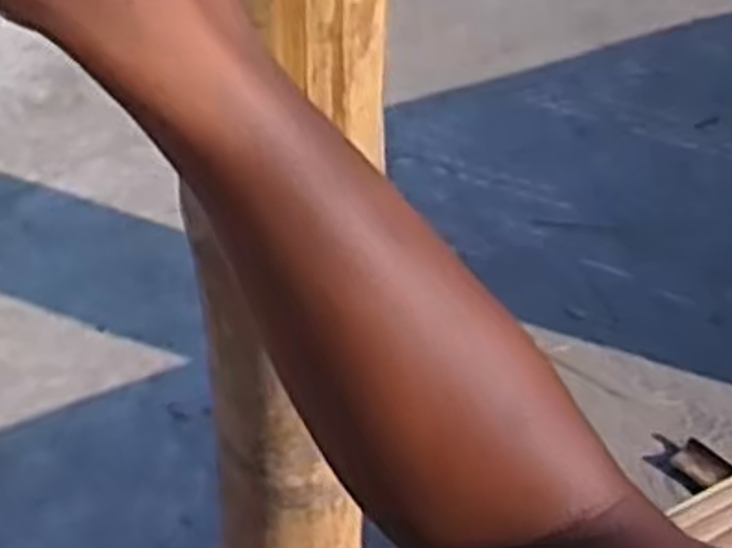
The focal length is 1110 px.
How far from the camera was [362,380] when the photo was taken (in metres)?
0.35

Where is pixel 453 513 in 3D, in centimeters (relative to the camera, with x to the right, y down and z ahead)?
(2.9, 7.8, 36.0)

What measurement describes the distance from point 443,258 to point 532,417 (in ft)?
0.20

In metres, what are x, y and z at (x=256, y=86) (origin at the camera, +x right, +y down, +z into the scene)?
(-0.031, -0.053, 0.319)

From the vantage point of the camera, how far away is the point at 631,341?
2681 mm

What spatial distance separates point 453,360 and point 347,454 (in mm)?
49

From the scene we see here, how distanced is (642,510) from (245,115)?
181 mm

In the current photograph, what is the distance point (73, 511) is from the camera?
84.55 inches

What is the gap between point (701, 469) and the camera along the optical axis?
7.571ft

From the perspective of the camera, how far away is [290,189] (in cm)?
32.4

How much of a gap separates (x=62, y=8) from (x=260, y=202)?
7.6cm

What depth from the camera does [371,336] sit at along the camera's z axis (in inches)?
13.51

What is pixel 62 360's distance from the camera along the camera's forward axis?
8.014 ft

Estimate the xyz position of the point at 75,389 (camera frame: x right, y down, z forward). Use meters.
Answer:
(-0.634, 0.254, 2.447)

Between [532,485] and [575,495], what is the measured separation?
0.02 m

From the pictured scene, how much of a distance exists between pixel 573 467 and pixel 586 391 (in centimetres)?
221.7

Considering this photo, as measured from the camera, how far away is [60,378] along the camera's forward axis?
2.44 meters

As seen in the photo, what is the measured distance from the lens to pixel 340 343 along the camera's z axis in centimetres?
34.6
